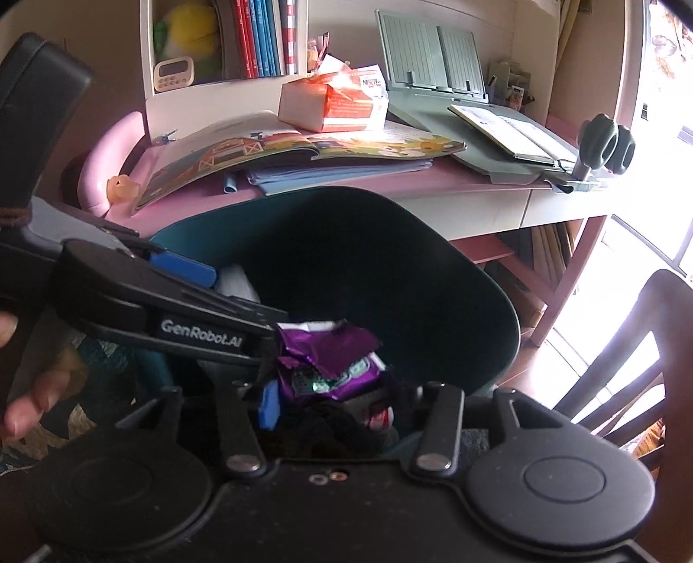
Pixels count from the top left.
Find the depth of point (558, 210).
approximately 0.467 m
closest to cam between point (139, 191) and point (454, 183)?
point (139, 191)
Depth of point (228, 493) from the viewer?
approximately 0.048 m
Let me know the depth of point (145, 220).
approximately 0.242 m
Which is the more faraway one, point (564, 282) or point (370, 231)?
point (564, 282)
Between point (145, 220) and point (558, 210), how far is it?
approximately 0.608 m
